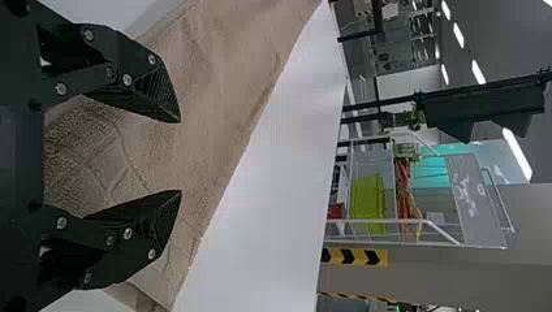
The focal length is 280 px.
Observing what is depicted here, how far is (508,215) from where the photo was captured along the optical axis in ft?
6.593

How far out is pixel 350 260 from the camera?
7.376ft

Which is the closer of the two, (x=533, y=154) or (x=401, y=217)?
(x=401, y=217)

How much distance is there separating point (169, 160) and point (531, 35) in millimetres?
5660

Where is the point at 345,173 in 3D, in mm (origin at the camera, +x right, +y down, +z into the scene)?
(563, 161, 2439)

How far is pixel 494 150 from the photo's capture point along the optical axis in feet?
8.674

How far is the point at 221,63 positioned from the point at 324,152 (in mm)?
481

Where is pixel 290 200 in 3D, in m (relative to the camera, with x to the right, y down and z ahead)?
(0.020, 0.085, 0.525)

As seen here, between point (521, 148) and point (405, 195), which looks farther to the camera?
point (521, 148)

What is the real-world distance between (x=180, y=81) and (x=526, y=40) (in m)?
5.760

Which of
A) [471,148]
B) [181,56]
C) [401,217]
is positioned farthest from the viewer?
[471,148]

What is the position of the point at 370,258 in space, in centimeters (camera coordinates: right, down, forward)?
(69.9, 80.3, 218.5)

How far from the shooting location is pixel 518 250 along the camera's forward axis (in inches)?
72.46

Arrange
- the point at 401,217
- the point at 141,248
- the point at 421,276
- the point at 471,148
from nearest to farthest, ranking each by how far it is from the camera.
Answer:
the point at 141,248 < the point at 401,217 < the point at 421,276 < the point at 471,148

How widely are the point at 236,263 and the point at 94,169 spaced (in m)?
0.213

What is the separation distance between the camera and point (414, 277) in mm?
2194

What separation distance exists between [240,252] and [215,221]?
0.218 feet

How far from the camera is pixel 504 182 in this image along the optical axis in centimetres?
239.8

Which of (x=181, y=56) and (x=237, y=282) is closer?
(x=181, y=56)

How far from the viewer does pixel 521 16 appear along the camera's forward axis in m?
4.236

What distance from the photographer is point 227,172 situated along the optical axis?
31.5cm

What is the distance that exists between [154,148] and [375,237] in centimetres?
178.3

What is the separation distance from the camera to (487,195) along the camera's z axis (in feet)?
5.667
